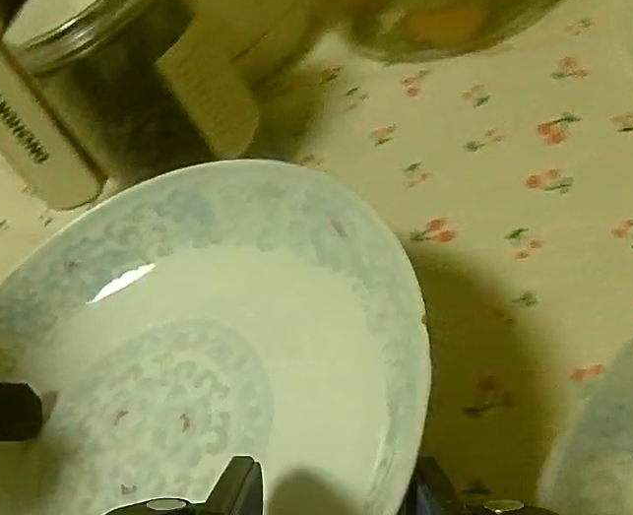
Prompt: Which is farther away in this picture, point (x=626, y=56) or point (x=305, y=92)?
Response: Point (x=305, y=92)

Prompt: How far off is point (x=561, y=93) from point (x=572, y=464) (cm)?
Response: 17.4 cm

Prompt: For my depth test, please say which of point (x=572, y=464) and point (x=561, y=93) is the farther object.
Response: Point (x=561, y=93)

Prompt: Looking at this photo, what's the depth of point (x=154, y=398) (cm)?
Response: 18.4 cm

